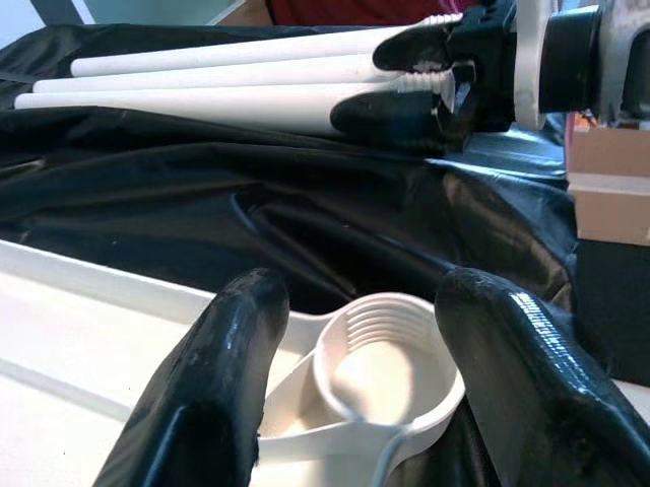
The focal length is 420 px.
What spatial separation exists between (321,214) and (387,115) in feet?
0.24

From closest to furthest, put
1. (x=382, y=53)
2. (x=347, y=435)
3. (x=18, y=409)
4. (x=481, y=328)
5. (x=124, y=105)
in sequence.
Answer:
(x=481, y=328)
(x=347, y=435)
(x=18, y=409)
(x=382, y=53)
(x=124, y=105)

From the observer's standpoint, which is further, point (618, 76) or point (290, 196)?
point (290, 196)

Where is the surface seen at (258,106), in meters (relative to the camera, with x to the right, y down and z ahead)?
(-0.052, -0.097, 0.290)

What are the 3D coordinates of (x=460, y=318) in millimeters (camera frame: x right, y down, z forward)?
(28, 17, 90)

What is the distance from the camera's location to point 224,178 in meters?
0.27

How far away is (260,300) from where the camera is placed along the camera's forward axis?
83 millimetres

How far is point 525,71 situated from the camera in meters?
0.21

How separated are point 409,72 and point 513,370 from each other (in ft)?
0.73

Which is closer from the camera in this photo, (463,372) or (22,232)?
(463,372)

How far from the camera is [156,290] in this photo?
0.669 ft

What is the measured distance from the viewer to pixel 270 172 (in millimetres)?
264

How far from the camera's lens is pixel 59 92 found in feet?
1.21

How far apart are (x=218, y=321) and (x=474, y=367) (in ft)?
0.17

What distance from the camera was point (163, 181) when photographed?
0.28 meters

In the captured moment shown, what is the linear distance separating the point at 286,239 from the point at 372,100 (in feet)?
0.33

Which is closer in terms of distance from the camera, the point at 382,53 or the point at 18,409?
the point at 18,409

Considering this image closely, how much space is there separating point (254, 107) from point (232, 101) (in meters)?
0.02

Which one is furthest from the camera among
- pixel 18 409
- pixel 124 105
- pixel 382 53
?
pixel 124 105

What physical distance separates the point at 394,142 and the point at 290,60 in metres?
0.11

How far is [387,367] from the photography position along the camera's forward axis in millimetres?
176

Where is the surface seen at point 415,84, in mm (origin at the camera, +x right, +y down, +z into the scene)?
(51, -94, 245)

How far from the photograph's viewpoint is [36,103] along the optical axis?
360 millimetres
